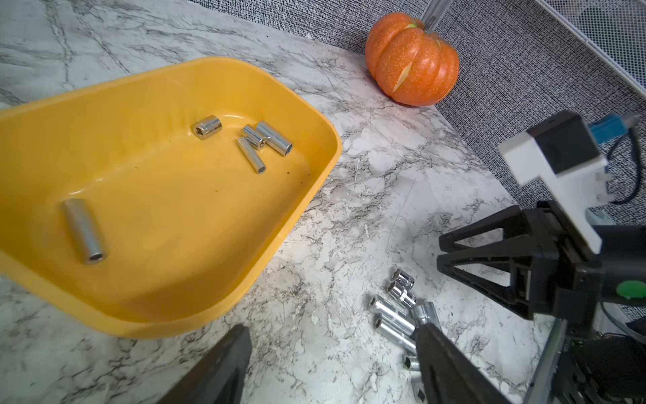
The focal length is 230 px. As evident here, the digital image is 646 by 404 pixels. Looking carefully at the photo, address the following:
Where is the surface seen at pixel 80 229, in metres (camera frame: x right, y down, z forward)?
(-0.164, 0.015, 0.149)

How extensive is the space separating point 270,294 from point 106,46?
0.304m

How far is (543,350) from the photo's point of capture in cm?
30.2

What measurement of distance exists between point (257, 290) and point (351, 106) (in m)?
0.343

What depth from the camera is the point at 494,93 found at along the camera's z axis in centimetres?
57.0

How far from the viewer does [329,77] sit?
43.3 centimetres

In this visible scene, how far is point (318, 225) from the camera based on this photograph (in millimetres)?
246

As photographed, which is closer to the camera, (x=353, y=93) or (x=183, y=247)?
(x=183, y=247)

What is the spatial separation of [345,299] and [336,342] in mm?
36

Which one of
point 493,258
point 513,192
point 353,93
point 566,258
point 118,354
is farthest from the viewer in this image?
point 513,192

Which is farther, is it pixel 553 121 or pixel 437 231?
pixel 437 231

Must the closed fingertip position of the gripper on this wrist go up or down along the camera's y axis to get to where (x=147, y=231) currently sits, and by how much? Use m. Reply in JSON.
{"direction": "up", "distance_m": 0.031}

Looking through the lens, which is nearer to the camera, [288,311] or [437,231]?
[288,311]

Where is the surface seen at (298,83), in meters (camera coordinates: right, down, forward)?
(-0.052, -0.187, 0.374)

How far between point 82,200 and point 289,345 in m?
0.180

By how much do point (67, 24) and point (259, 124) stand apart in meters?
0.214

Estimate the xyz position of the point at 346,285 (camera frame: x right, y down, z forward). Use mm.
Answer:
(17, 75, 224)

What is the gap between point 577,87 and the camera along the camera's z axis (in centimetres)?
46.7

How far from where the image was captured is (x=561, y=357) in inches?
11.74

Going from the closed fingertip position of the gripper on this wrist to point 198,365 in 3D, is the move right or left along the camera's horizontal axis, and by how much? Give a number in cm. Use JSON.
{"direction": "left", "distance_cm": 4.1}

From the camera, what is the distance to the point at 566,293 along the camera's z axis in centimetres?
15.3

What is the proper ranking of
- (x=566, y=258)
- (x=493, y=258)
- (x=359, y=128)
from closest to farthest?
(x=566, y=258) → (x=493, y=258) → (x=359, y=128)

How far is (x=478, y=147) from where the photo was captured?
0.604 meters

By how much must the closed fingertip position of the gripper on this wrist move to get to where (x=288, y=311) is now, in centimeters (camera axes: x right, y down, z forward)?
(-3.4, 3.3, 9.2)

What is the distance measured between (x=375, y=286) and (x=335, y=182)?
12.7 cm

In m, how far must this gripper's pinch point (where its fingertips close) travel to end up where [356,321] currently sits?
0.127

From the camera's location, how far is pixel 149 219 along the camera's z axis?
0.574ft
